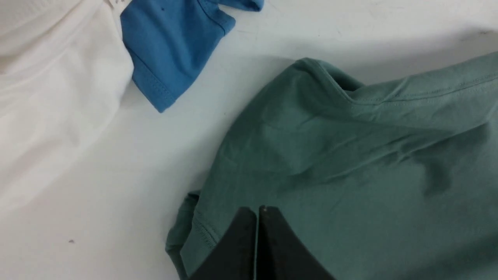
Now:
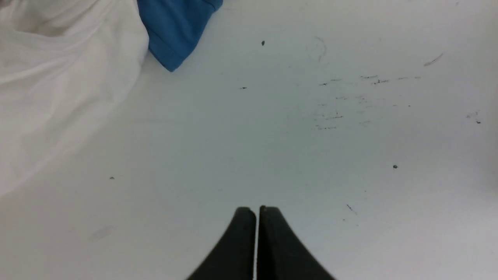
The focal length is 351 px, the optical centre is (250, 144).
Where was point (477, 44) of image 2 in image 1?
out of view
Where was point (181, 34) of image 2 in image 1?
[177, 63]
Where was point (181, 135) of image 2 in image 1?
[166, 191]
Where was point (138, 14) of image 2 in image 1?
[121, 37]
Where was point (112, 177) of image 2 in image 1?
[71, 241]
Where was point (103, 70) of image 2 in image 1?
[67, 105]
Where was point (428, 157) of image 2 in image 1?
[459, 232]
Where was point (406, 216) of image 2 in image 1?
out of view
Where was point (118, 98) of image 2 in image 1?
[87, 140]
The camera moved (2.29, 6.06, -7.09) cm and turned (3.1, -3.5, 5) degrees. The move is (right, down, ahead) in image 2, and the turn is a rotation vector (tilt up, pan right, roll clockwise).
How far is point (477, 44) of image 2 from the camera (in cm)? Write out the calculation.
Same point in image 1: out of view, so can't triangulate
Estimated depth: about 36.3 cm
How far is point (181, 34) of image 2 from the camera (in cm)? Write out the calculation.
Same point in image 1: (177, 63)
Lens distortion: small
With the camera's turn undone = (177, 63) rotated by (-3.1, 3.5, -5) degrees = (194, 89)
Shift in y = 89 - 34 = 55 px
Pixels from centre = 89 - 144 = -55 px
Depth = (focal length * move down - pixels from centre * move ahead) / shift = (351 * 6.06 - (-55) * (-7.09)) / 55 = (2127.06 - 389.95) / 55 = 1737.11 / 55 = 31.6 cm
